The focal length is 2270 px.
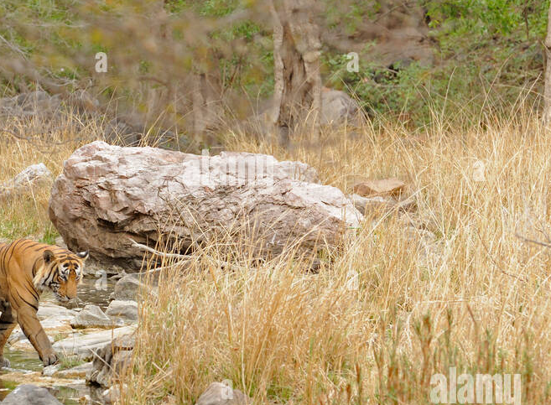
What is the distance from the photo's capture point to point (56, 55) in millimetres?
8417

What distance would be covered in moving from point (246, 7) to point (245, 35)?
308cm

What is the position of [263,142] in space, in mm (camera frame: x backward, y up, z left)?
(-26459, 693, 137)

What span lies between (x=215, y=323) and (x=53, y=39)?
9.17ft

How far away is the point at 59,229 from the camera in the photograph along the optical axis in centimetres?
2177

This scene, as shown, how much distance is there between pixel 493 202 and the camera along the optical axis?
661 inches

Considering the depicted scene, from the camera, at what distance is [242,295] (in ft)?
40.3

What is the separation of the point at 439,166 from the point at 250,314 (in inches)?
379

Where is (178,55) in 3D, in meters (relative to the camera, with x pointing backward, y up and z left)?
(-8.14, 0.53, 0.35)

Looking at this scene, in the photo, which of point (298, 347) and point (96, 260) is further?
point (96, 260)

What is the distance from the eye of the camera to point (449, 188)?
1910 centimetres

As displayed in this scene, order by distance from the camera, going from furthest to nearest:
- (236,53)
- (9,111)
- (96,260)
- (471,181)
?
(236,53) → (9,111) → (96,260) → (471,181)

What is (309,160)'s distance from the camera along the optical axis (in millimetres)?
25531

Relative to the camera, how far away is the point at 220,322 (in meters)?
11.6

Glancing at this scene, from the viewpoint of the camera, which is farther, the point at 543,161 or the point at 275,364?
the point at 543,161

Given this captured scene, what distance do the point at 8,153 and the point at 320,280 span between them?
1445cm

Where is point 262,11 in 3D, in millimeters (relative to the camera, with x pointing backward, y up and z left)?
(-31983, 2688, 177)

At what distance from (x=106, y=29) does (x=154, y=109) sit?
21.3m

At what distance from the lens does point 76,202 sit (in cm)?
2092

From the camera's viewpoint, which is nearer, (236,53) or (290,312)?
(290,312)

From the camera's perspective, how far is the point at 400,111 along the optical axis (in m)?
35.6

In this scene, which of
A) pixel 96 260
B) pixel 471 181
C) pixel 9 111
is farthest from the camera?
pixel 9 111

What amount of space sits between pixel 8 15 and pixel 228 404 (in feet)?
9.84
